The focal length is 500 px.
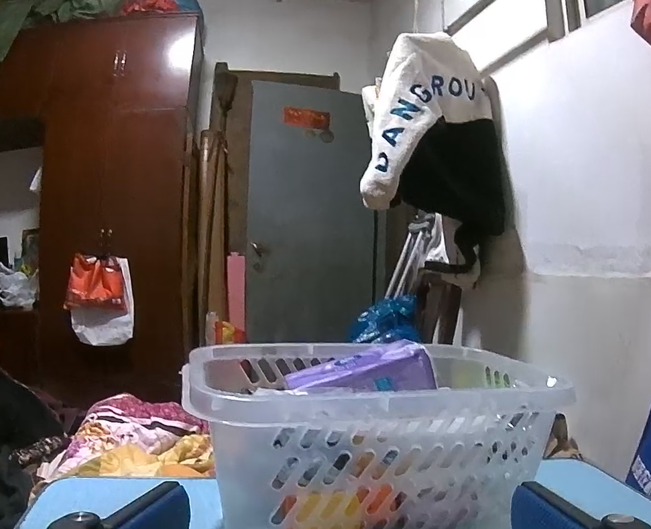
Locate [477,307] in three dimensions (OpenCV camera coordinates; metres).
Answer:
(0.517, 0.136, 1.661)

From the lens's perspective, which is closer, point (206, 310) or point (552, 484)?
point (552, 484)

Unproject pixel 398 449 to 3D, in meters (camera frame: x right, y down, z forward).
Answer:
(0.046, 0.116, 0.299)

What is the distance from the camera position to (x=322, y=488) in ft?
0.947

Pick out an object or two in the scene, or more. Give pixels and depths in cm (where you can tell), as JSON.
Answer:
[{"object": "clear plastic basket", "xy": [483, 396]}, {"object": "wardrobe", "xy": [95, 185], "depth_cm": 235.4}, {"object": "purple pack", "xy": [363, 369], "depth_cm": 39.6}, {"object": "hoodie", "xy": [430, 123], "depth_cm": 136.2}]

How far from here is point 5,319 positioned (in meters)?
2.276

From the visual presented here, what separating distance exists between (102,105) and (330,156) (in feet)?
4.289

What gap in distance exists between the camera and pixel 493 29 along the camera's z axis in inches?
61.68

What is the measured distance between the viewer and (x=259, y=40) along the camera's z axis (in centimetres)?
304.2

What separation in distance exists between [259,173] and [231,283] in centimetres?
64.5

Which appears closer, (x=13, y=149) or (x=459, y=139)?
(x=459, y=139)

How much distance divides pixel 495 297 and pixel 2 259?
101.78 inches

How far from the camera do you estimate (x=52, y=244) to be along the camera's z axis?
2.317 metres

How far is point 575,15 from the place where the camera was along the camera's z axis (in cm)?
123.1

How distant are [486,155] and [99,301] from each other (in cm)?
183.3

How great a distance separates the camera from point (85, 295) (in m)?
2.257

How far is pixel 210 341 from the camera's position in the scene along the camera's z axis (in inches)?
102.69
